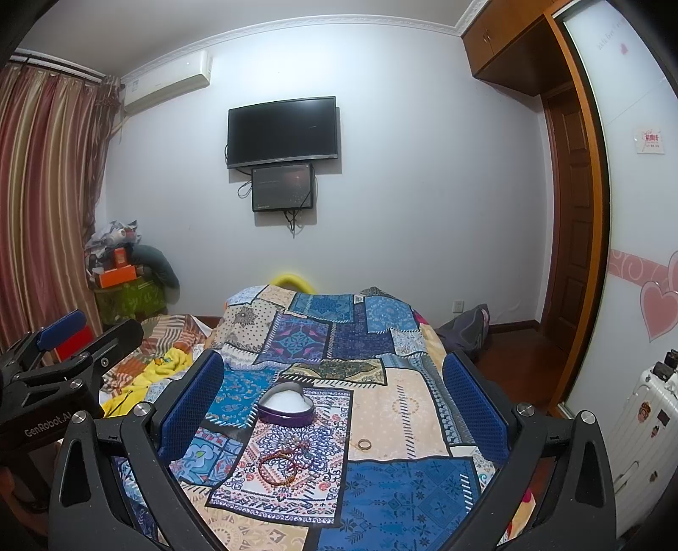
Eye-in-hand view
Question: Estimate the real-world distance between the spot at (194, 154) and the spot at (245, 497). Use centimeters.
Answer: 199.3 cm.

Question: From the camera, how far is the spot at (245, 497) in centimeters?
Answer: 24.3 cm.

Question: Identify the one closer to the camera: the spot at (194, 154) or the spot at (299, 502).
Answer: The spot at (299, 502).

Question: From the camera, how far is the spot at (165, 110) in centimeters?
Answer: 147.0 cm.

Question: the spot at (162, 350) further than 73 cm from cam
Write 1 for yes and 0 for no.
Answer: 1

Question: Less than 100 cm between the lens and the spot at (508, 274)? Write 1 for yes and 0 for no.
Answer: 0

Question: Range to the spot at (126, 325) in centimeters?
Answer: 11.5 cm.

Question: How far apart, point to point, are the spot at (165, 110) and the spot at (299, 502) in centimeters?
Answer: 242.4 cm.

